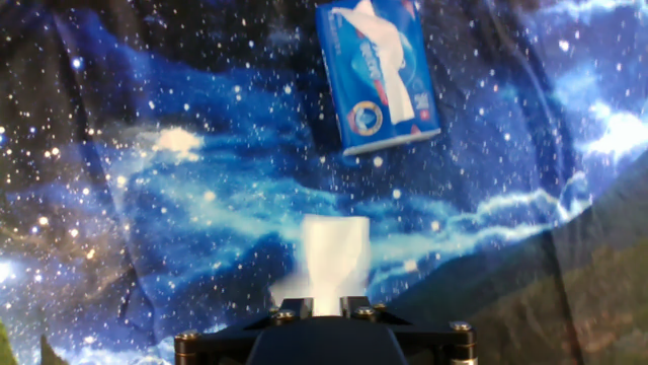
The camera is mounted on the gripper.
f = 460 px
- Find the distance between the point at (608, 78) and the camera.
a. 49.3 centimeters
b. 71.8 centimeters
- a
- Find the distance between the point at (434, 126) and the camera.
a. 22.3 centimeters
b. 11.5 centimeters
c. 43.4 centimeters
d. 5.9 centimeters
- c
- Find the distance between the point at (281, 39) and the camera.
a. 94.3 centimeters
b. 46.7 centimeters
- b
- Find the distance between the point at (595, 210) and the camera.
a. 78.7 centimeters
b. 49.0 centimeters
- b
